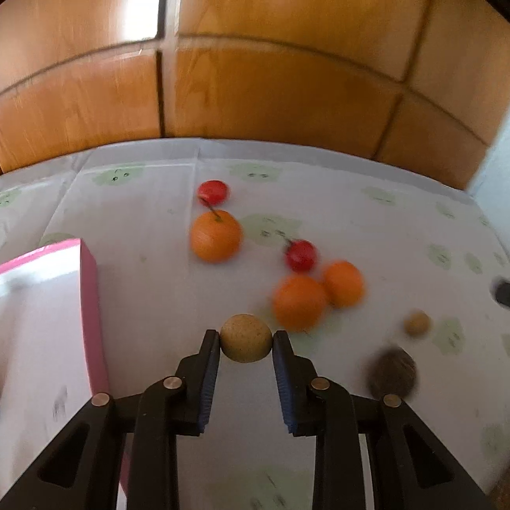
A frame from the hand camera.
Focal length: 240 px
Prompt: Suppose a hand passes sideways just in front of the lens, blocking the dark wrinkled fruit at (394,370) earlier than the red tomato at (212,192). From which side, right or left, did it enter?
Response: right

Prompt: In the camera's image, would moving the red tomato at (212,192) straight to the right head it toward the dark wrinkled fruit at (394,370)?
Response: yes

